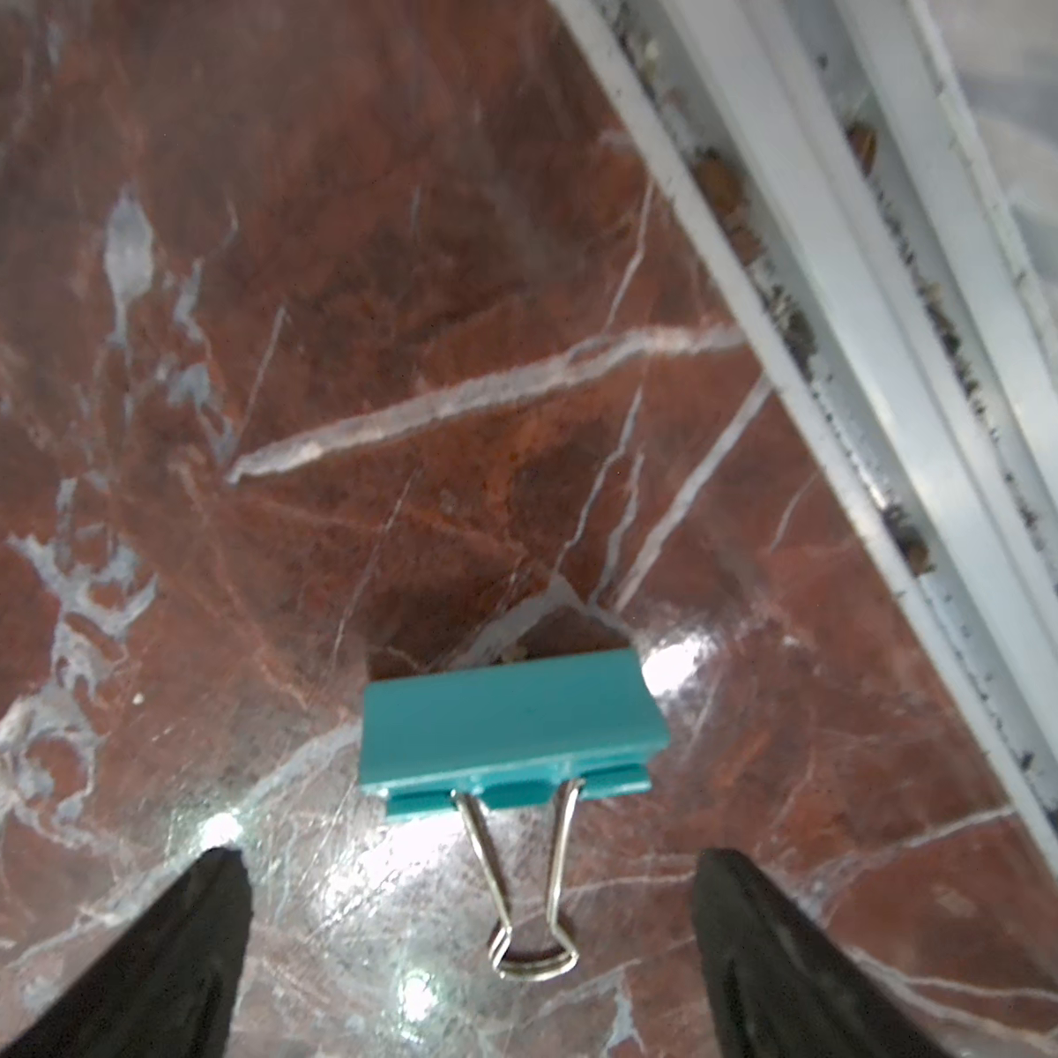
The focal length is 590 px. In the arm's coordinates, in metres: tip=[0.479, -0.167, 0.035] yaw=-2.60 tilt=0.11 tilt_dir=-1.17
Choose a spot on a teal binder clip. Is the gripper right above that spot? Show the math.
Teal binder clip: pixel (531, 733)
Spot straight below the gripper: (471, 784)
Error right in the image ~ 0.009 m
Error up in the image ~ 0.018 m
Image right, in the arm's axes = (cos(yaw), sin(yaw)) = (cos(-2.60), sin(-2.60)) = (-0.857, -0.516)
Image up, in the arm's axes = (-sin(yaw), cos(yaw)) = (0.516, -0.857)
Move = error right * image right + error up * image up = 0.009 * (-0.857, -0.516) + 0.018 * (0.516, -0.857) = (0.002, -0.020) m
Target = tip + move = (0.479, -0.167) + (0.002, -0.020) = (0.481, -0.187) m
Distance to move = sqrt(0.002**2 + (-0.020)**2) = 0.02010 m
Lined up (within 0.02 m)? 0.02010 >= 0.02, so no
